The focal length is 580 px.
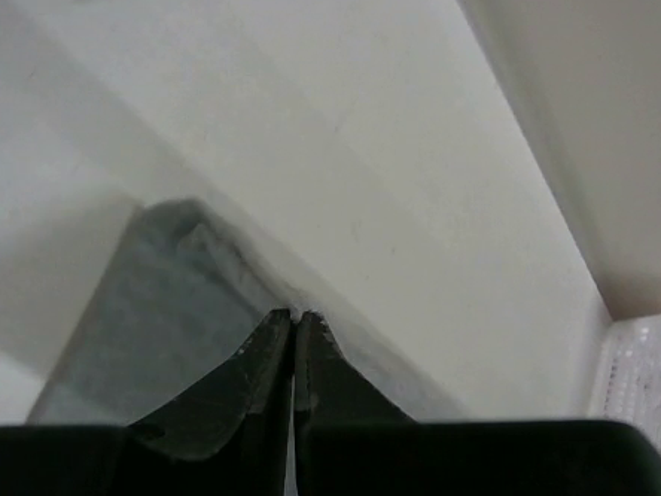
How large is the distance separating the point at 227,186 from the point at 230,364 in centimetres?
18.2

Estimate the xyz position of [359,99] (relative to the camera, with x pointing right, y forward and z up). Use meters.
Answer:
(0.017, 0.351, 0.089)

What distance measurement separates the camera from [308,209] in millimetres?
319

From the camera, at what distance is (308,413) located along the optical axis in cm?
8.1

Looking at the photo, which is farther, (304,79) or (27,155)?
(304,79)

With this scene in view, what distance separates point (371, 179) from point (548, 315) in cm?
33.2

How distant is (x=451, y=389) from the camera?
44.8 cm

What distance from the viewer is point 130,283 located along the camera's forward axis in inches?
9.35

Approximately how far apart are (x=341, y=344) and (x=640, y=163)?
38.2 cm

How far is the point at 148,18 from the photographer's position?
0.241m

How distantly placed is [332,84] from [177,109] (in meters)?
0.108

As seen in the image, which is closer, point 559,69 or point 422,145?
point 422,145

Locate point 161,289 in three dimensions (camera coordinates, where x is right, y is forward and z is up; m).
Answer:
(-0.073, 0.249, -0.018)

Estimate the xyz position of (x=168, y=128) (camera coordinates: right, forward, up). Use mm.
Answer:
(-70, 250, 51)

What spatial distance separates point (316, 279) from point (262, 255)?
0.141 ft

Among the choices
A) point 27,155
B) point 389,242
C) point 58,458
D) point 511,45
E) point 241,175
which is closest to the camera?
point 58,458

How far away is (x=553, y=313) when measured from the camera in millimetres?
610

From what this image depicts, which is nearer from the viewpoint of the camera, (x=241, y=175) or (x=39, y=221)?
(x=39, y=221)

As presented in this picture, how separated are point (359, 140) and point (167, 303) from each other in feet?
0.527

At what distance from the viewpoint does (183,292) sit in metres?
0.258

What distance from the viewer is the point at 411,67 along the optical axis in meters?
0.391

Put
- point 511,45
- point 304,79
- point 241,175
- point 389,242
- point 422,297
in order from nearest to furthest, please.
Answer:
point 241,175 → point 304,79 → point 389,242 → point 422,297 → point 511,45

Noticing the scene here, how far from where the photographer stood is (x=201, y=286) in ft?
0.871
